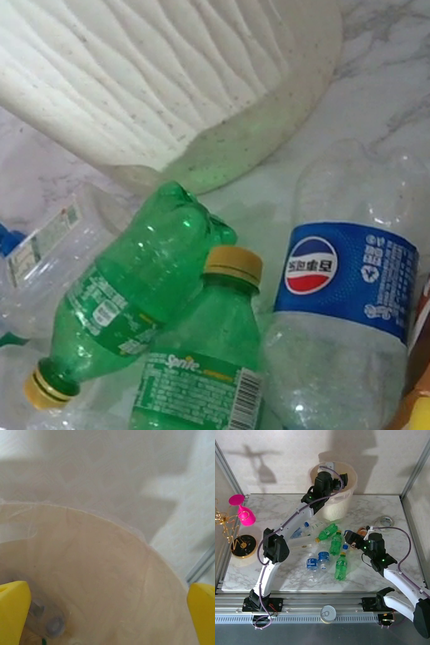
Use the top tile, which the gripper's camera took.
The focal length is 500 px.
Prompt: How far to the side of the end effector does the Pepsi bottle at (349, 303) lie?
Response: 0.072m right.

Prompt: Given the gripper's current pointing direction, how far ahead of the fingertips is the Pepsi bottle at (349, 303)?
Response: 0.097m.

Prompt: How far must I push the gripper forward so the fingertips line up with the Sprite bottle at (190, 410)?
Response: 0.092m.

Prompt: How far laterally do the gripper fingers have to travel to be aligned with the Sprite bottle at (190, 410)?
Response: 0.010m right.

